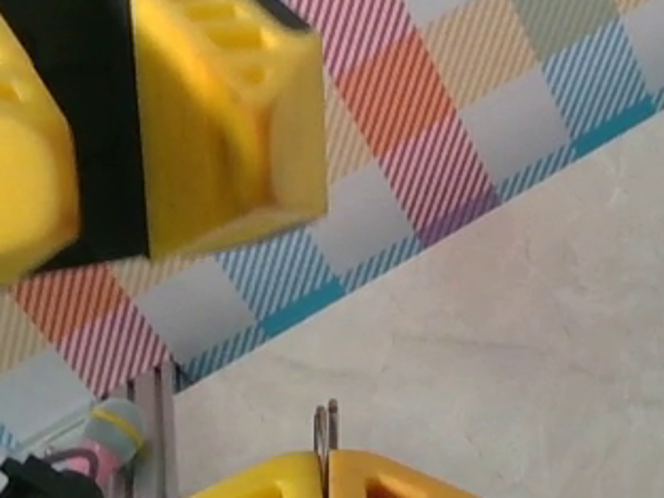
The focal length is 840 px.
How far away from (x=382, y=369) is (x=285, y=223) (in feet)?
1.724

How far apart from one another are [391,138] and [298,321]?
20.0 centimetres

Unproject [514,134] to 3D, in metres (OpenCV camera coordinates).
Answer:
(0.172, -0.109, 0.784)

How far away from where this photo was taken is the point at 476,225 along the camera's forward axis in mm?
737

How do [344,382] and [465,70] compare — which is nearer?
[344,382]

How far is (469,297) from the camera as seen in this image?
0.658 metres

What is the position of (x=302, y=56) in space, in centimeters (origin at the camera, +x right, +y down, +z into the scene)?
(-0.5, -3.1, 13.4)

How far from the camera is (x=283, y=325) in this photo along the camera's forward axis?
817mm

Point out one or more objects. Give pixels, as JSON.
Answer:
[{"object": "keyring", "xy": [325, 429]}]

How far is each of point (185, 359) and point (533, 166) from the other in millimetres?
383

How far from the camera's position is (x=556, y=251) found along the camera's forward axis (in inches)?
25.71

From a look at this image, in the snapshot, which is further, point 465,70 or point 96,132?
point 465,70

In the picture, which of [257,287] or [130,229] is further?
[257,287]

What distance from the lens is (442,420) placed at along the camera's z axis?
56.5 centimetres

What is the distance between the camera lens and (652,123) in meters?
0.730

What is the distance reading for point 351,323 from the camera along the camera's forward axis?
711 mm

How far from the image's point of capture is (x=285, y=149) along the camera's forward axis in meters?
0.120

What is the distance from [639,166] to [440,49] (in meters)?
0.197
